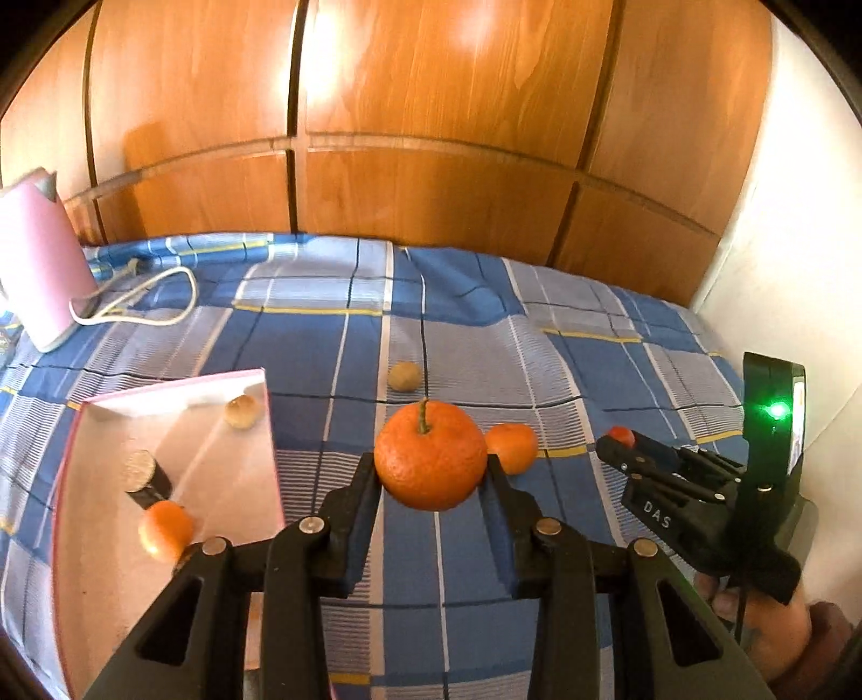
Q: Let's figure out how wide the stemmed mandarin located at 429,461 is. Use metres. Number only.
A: 0.036
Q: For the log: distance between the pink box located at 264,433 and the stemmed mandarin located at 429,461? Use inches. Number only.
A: 6.7
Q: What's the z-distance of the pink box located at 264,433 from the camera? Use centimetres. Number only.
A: 21.7
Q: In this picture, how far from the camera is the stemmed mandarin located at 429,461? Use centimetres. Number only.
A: 9.7
